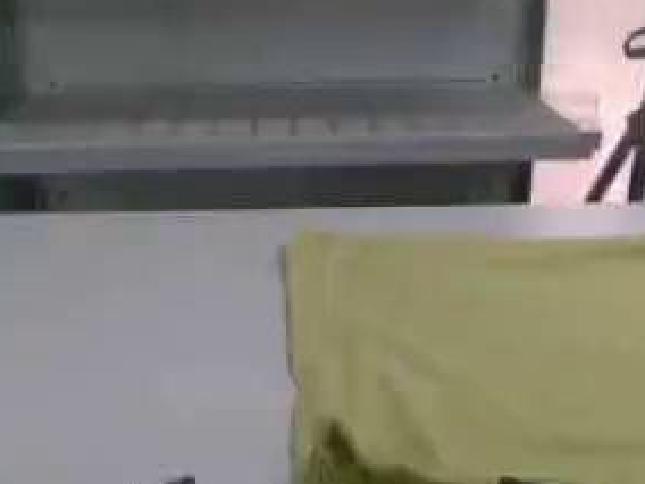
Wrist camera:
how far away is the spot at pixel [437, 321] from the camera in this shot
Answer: 40 cm
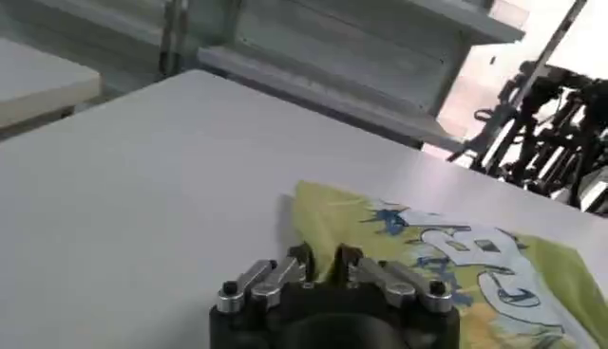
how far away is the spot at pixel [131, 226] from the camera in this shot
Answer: 18 cm
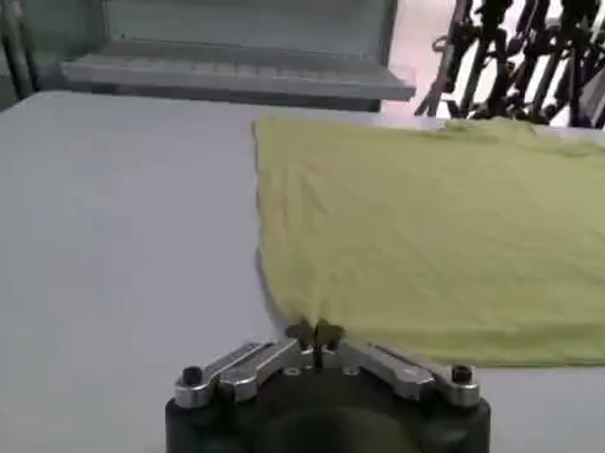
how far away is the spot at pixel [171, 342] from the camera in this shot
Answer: 22 cm
